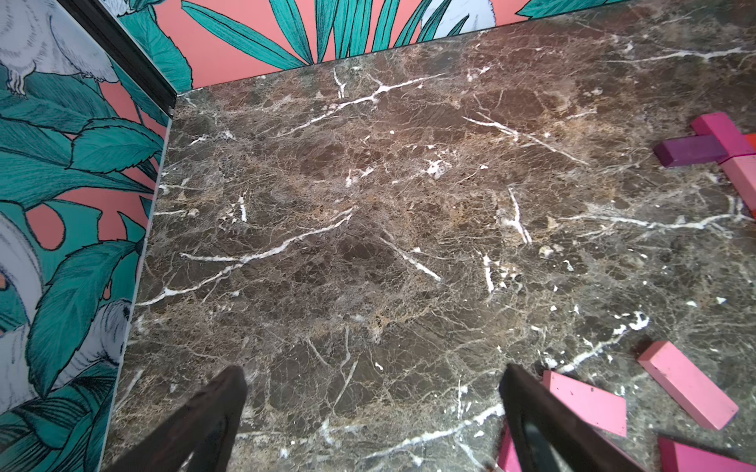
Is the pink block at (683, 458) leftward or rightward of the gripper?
right

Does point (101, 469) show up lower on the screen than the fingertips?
yes

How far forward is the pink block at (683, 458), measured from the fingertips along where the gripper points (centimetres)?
4.9 cm

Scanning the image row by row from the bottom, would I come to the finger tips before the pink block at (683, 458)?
no

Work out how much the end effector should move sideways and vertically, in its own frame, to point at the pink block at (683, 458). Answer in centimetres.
right: 25.0 cm and down: 16.1 cm

